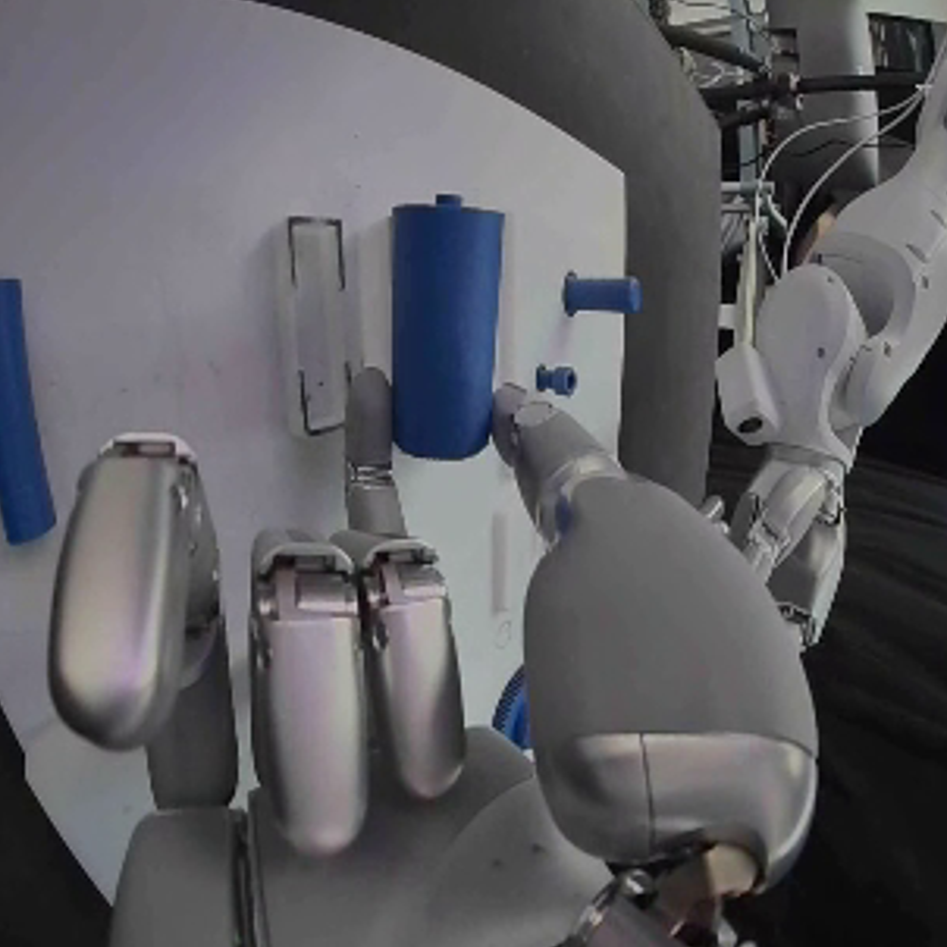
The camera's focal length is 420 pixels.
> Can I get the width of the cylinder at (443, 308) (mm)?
Probably around 31 mm.
